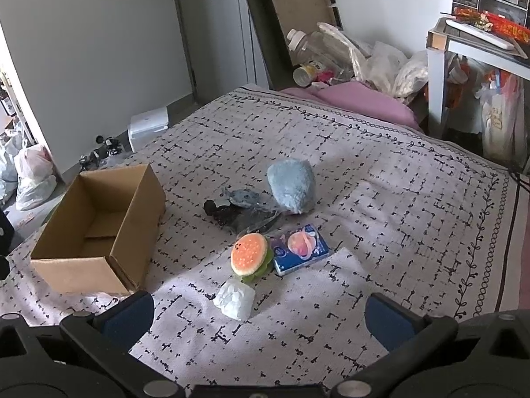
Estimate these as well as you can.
Q1. If the blue tissue pack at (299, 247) rested centered on top of the cardboard box at (98, 241), would it hide the cardboard box at (98, 241) from a camera looking straight down?
A1. no

Q2. If you index the photo as a matrix with rows counted from the top, does the fuzzy pale blue plush sit in an earlier row than the blue tissue pack?
A2. yes

Q3. If paint floods the photo upward from the bottom, does the blue tissue pack stay clear of it longer than the fuzzy pale blue plush?
A3. no

